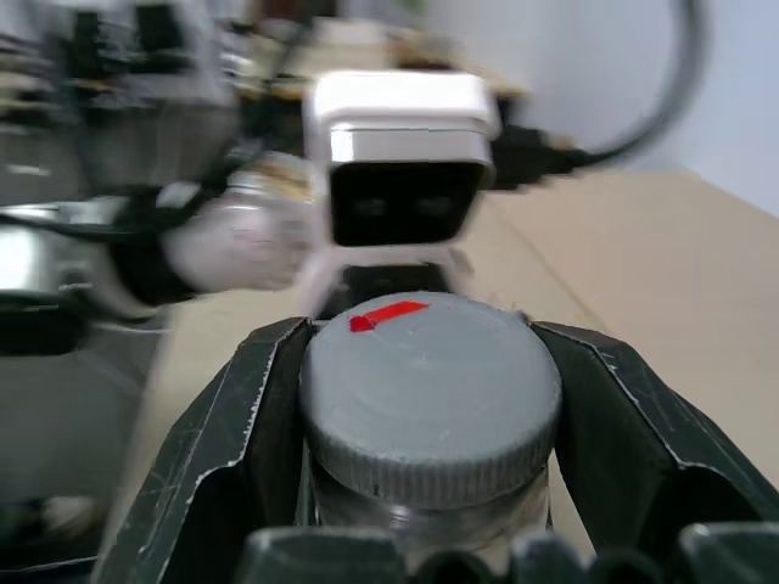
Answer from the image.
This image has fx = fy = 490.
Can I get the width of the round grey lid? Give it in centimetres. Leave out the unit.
4.2

